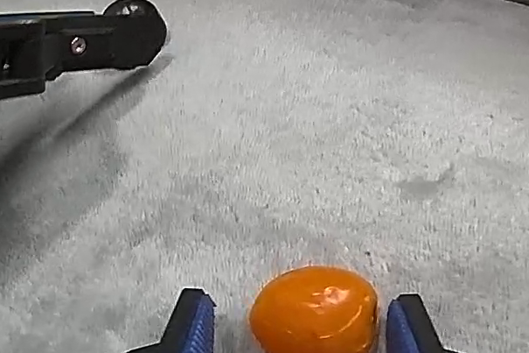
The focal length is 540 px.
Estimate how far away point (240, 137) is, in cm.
16.9
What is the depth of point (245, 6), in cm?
21.0
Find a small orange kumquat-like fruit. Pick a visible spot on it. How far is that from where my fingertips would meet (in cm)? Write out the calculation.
Where the fingertips would meet: at (299, 318), depth ≈ 12.9 cm
Small orange kumquat-like fruit: at (316, 329), depth ≈ 11.1 cm
Ahead = object depth − fingertip depth = 11.1 − 12.9 = -1.8 cm
Right of the fingertips ≈ 0.3 cm
Down from the fingertips ≈ -0.2 cm
Total distance = √(ahead² + right² + down²) = √((-1.8)² + 0.3² + (-0.2)²) = 1.8 cm
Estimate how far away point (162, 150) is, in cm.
17.1
